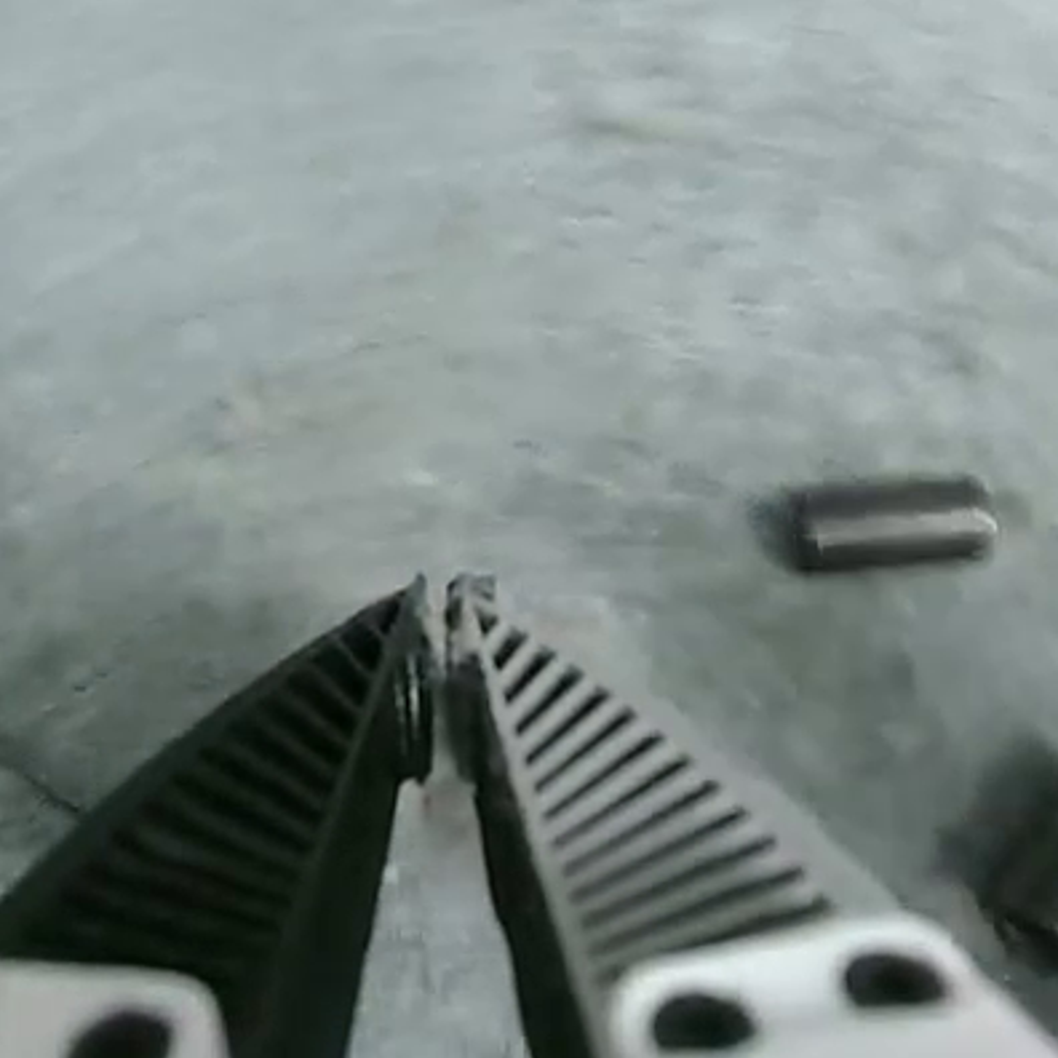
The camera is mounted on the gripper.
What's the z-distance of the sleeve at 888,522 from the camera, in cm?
Around 22.1cm.
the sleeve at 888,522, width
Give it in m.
Close to 0.017m.
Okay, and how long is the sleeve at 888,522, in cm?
It measures roughly 4.1cm.
